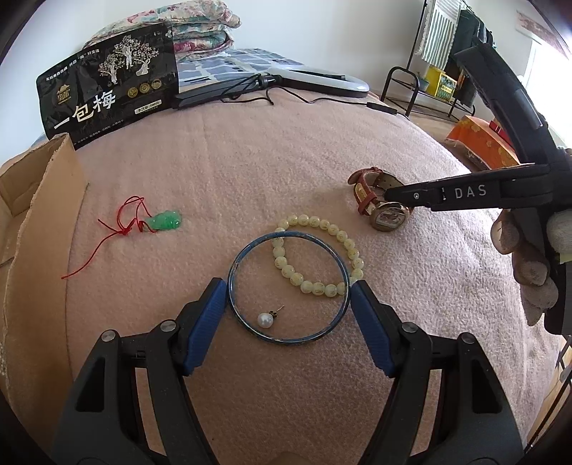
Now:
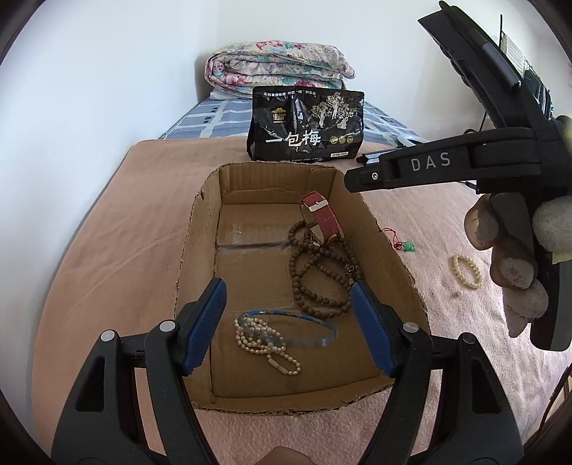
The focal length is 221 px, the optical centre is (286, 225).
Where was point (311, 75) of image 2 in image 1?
[189, 34]
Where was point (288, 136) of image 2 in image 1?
[75, 111]
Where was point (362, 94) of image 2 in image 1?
[167, 25]
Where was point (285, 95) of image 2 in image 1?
[67, 69]
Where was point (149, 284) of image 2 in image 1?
out of view
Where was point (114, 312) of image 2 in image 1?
out of view
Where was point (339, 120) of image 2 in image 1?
[138, 65]
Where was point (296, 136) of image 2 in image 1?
[84, 107]
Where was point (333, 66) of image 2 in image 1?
[211, 18]
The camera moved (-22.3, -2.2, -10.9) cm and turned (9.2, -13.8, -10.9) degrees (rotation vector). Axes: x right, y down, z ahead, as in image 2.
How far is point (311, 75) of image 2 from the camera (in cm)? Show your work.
Same point in image 1: (189, 34)
Lens distortion: too large to triangulate
Estimated depth ~ 90.8 cm
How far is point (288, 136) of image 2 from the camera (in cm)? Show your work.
Same point in image 1: (75, 111)
Lens distortion: too large to triangulate
Estimated depth ~ 37.3 cm
